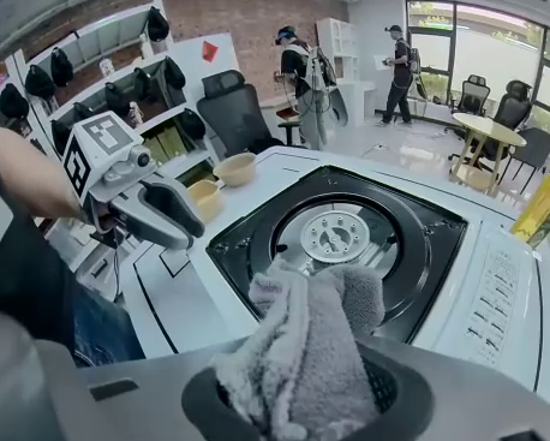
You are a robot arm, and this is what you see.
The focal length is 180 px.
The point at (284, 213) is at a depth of 0.226 m.
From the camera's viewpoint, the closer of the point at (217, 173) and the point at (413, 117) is the point at (217, 173).
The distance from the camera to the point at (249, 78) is 2.209 m.
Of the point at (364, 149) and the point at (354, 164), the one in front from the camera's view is the point at (354, 164).
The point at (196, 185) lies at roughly 0.469 m from the camera.
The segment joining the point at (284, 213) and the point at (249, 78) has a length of 2.783 m.
